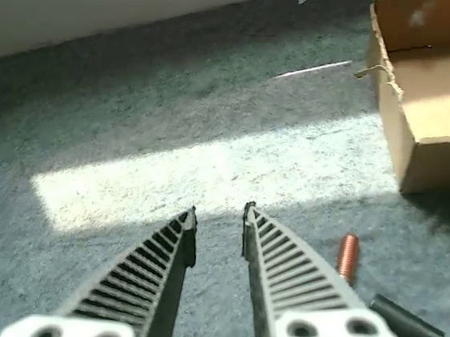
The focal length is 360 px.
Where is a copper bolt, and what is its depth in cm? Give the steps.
Location: (348, 251)
Opposite edges: (337, 257), (357, 259)
Apparent size = √((357 - 337)² + (259 - 257)²) = 20 px
Actual size ≈ 1.1 cm
Distance from the camera = focal length · actual size / apparent size = 360 · 1.1 / 20 = 19.8 cm
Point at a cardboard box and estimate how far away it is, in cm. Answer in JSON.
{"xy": [421, 49], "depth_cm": 31.0}
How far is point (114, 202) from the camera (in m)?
0.287
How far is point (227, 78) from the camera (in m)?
0.352
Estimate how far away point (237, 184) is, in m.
0.269
